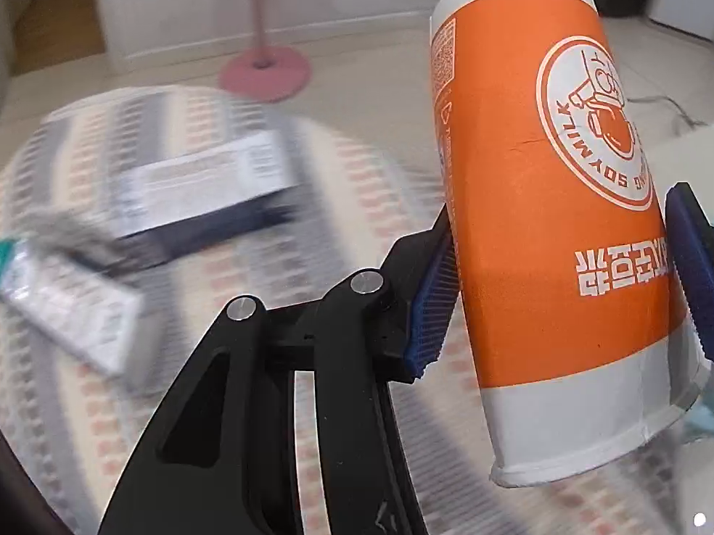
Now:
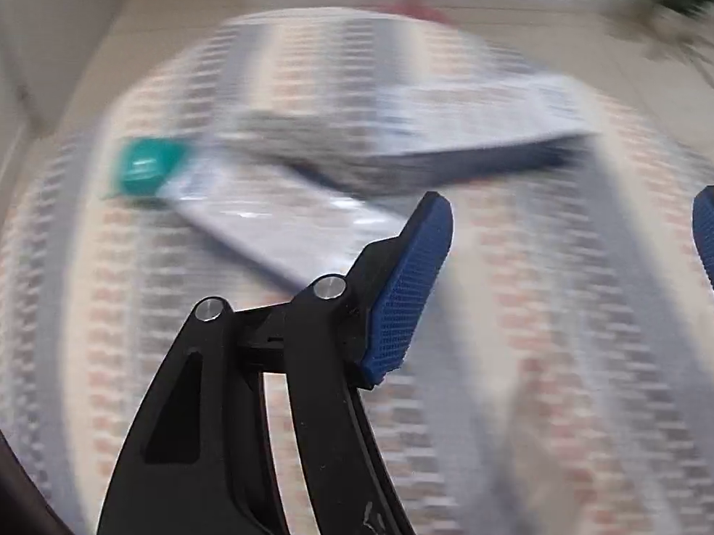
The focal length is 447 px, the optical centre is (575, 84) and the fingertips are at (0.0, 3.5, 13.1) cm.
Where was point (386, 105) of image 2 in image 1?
[125, 188]
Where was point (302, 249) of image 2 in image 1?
[76, 325]
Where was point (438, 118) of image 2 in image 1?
[162, 195]
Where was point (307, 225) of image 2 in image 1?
[77, 304]
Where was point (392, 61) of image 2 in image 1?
[154, 138]
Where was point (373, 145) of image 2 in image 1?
[115, 228]
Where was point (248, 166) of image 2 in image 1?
[42, 257]
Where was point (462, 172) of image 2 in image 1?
[194, 241]
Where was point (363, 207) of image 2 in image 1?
[110, 286]
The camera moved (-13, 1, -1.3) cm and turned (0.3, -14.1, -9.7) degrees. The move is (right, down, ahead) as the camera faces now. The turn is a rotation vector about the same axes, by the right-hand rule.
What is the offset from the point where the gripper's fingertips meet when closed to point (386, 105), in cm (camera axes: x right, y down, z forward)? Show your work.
In image 1: (125, 188)
Lens distortion: too large to triangulate
Estimated depth ≈ 23.2 cm
Right of the camera ≈ -10.5 cm
Down from the camera ≈ 1.1 cm
Offset = (right, down, depth) - fingertips = (-10.5, 1.1, 23.2) - (0.0, 3.5, 13.1) = (-10.5, -2.4, 10.1) cm
Between the fingers? no
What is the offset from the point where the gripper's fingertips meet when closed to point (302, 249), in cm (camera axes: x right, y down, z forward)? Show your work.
In image 1: (76, 325)
Lens distortion: too large to triangulate
Estimated depth ≈ 15.8 cm
Right of the camera ≈ -11.9 cm
Down from the camera ≈ 7.2 cm
Offset = (right, down, depth) - fingertips = (-11.9, 7.2, 15.8) - (0.0, 3.5, 13.1) = (-11.9, 3.7, 2.7) cm
Between the fingers? no
